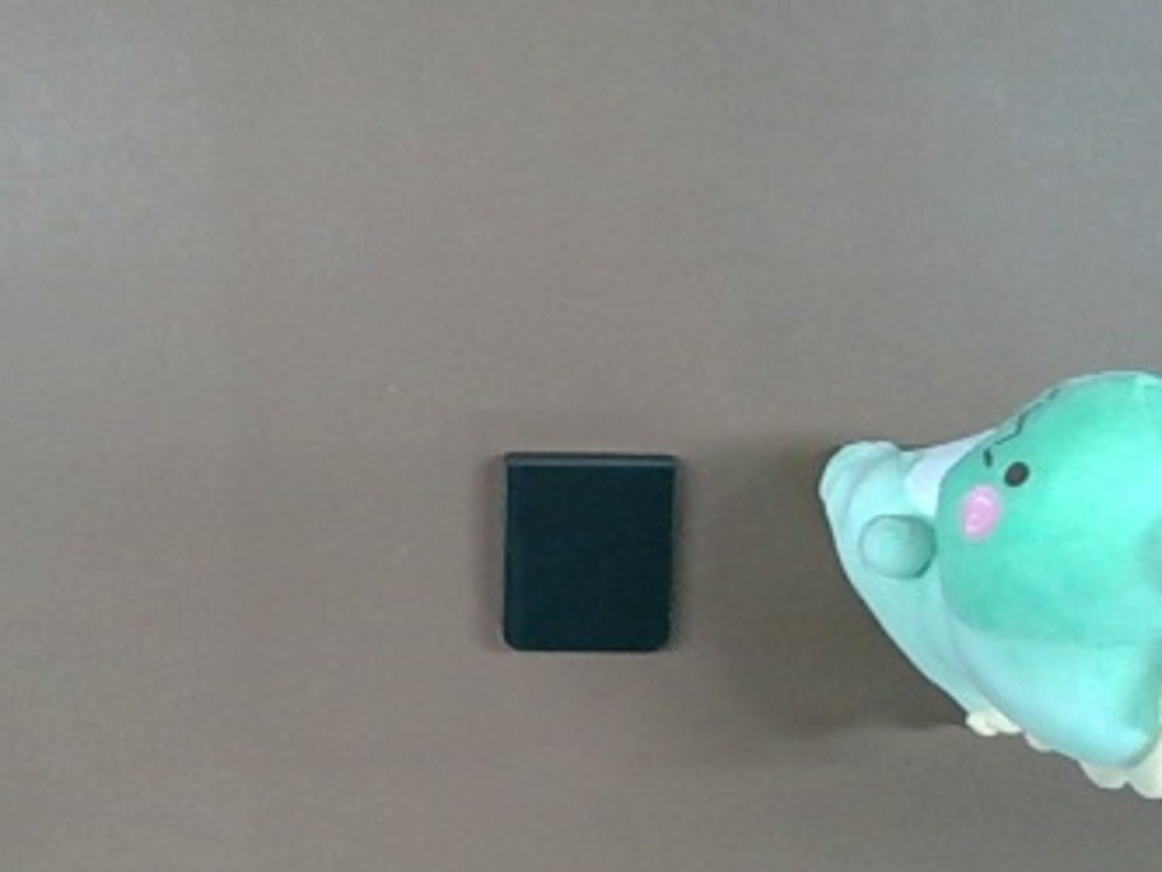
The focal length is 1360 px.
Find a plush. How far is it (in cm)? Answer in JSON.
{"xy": [1079, 565], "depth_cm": 40.2}
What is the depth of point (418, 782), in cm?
60.3
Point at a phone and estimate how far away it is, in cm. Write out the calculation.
Position in the image: (593, 551)
Edges: (591, 453), (591, 653)
Apparent size = 653 - 453 = 200 px
Real size: about 8.6 cm
Distance from the camera = focal length * real size / apparent size = 1360 * 8.6 / 200 = 58.5 cm
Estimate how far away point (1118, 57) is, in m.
0.545
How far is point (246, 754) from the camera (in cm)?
60.6
